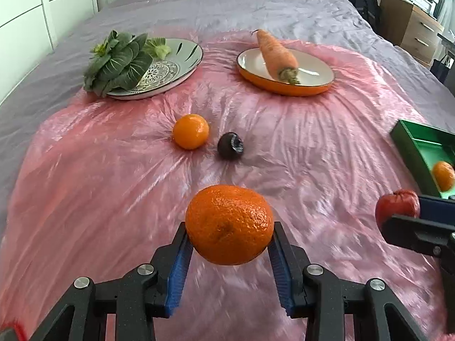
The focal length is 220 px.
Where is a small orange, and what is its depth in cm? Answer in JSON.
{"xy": [230, 224], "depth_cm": 9.4}
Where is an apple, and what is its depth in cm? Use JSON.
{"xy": [402, 201], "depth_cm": 10.1}
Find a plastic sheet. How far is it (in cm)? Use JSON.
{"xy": [105, 187], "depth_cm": 18.0}
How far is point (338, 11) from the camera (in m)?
0.843
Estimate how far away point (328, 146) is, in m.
0.229
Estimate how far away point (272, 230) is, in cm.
10.4
